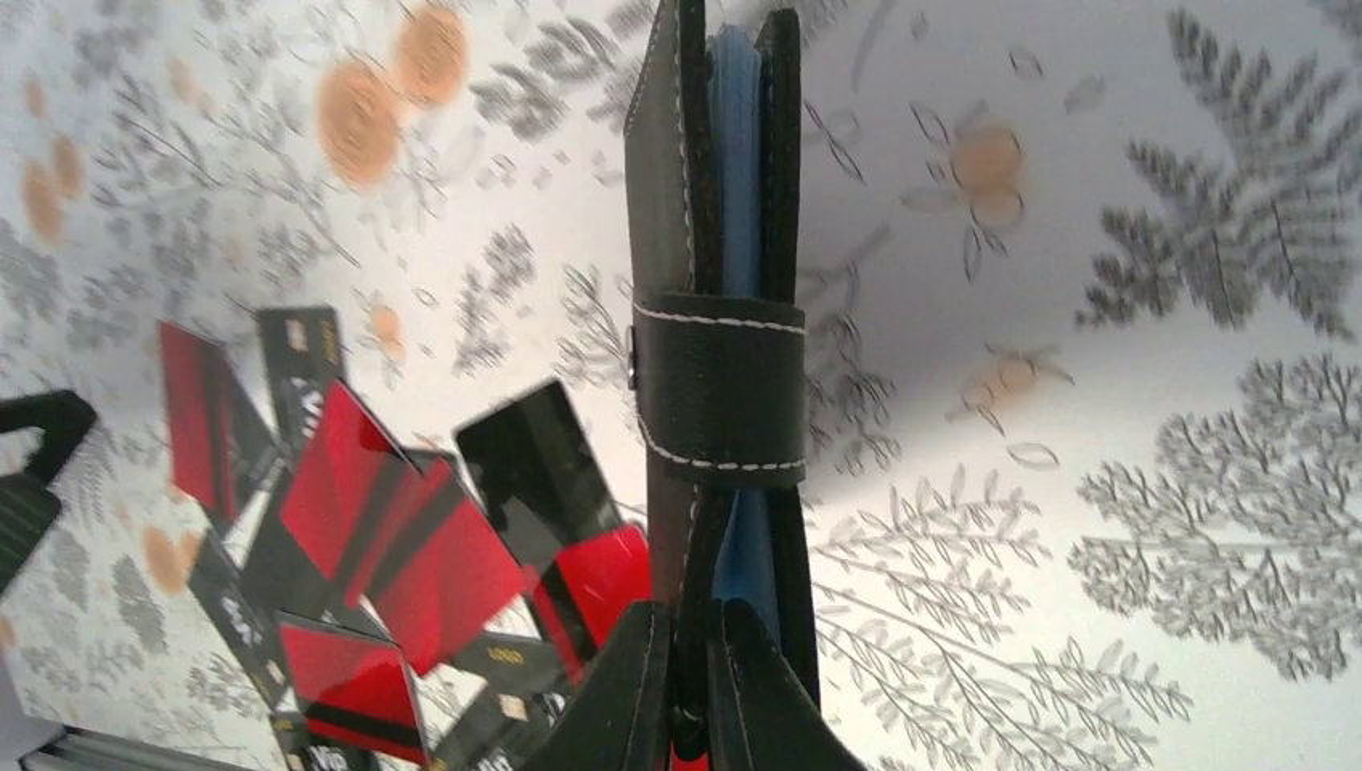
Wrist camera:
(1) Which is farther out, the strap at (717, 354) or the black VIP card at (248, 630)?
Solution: The black VIP card
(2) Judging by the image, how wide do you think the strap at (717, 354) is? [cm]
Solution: 2.0 cm
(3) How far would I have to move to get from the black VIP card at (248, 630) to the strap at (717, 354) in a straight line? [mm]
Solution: 360 mm
